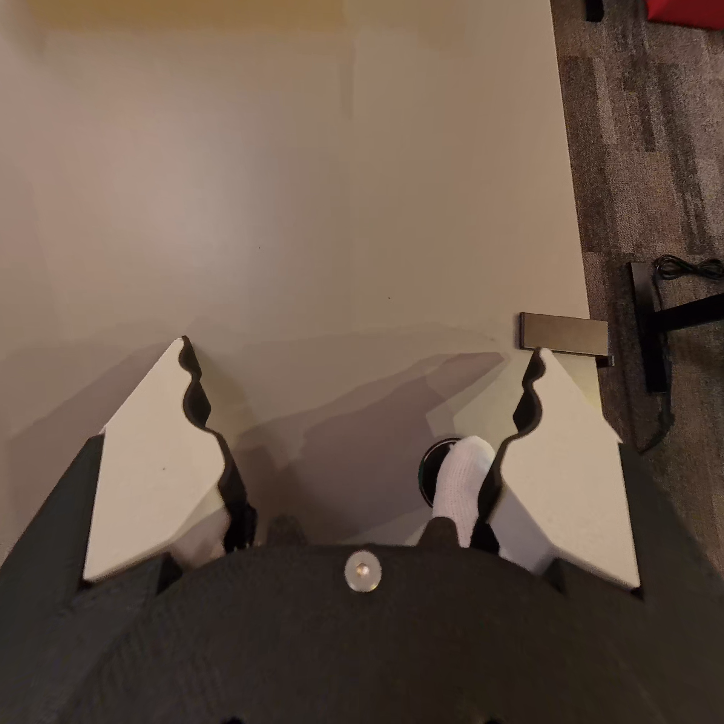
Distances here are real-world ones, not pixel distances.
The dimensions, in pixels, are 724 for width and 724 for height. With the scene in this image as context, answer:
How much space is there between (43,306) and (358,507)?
6.28 inches

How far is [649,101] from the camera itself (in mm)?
1458

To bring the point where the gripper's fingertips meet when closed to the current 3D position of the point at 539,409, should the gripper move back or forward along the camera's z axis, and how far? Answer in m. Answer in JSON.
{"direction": "back", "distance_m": 0.063}

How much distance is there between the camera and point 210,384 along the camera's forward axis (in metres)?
0.134

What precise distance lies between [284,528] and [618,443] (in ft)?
0.279

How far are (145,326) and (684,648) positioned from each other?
0.584ft

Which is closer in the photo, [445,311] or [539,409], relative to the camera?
[539,409]

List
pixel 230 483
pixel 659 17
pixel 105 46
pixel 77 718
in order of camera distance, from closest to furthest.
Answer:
pixel 77 718, pixel 230 483, pixel 105 46, pixel 659 17

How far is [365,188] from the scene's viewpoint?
15.7 centimetres

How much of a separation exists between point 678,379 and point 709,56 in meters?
1.679

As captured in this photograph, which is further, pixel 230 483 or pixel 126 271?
pixel 126 271

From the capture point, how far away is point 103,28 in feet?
0.498

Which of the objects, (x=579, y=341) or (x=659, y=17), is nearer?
(x=579, y=341)

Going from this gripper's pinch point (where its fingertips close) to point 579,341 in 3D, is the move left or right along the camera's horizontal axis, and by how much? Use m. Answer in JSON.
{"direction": "right", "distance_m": 0.112}

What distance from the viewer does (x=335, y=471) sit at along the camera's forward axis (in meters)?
0.135

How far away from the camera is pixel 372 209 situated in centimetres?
15.7

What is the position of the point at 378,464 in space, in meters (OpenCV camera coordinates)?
(0.007, 0.046, 0.138)

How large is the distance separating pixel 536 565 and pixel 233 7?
10.71 inches

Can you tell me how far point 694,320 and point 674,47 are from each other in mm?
1523

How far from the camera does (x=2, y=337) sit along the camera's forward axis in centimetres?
12.5

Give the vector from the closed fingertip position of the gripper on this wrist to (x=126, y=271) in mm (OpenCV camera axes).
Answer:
(-106, -26, -16)

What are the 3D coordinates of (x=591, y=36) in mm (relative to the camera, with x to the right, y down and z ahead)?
(1120, -1594, 1486)

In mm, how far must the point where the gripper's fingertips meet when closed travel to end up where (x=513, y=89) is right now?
168

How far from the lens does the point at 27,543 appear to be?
0.185 feet

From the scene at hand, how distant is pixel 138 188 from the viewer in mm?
143

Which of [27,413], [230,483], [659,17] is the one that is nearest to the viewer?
[230,483]

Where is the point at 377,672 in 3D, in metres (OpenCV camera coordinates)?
(0.002, 0.041, 0.040)
